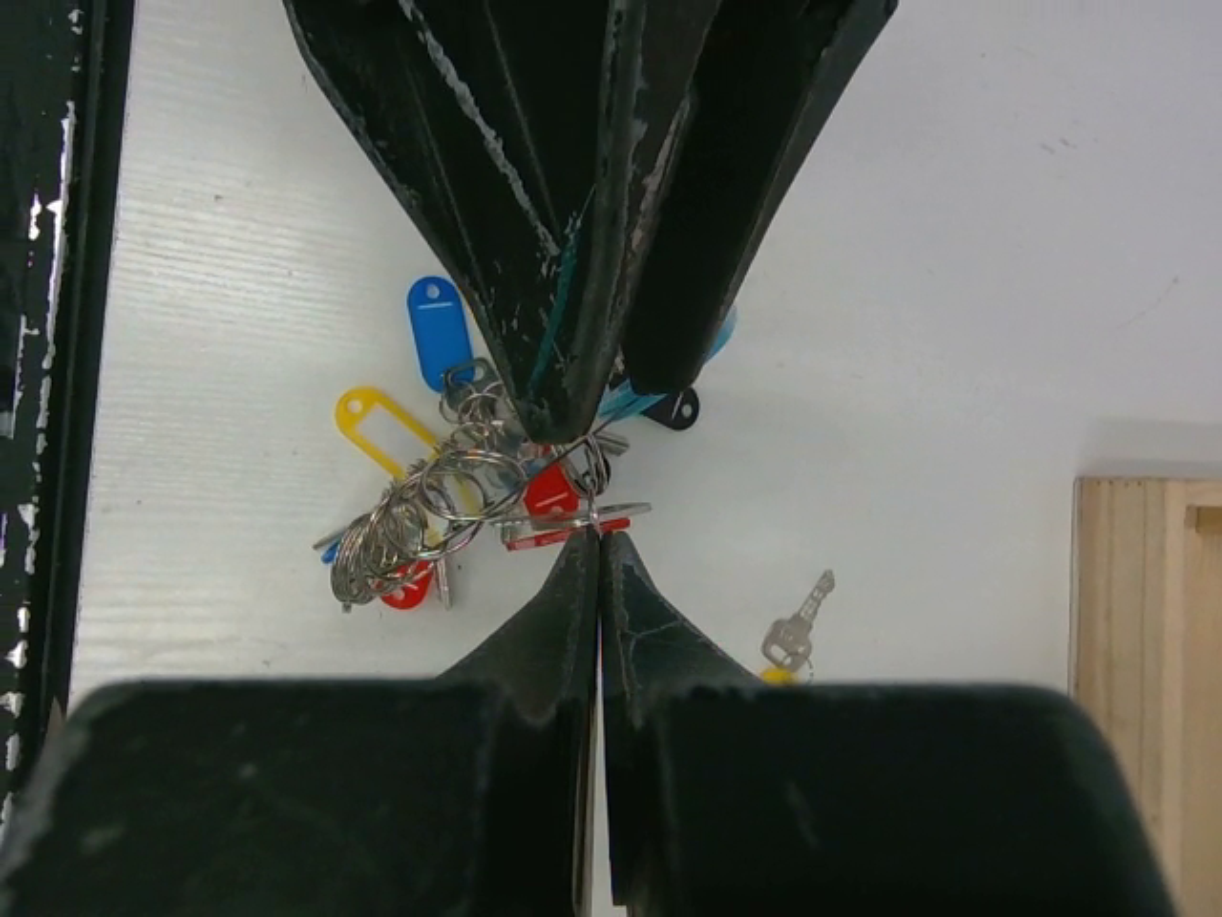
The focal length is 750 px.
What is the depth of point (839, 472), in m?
0.367
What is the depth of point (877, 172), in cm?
37.6
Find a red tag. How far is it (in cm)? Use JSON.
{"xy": [545, 539], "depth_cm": 30.7}
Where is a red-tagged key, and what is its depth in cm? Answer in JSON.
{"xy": [548, 495], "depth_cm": 30.3}
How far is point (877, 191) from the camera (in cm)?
37.6
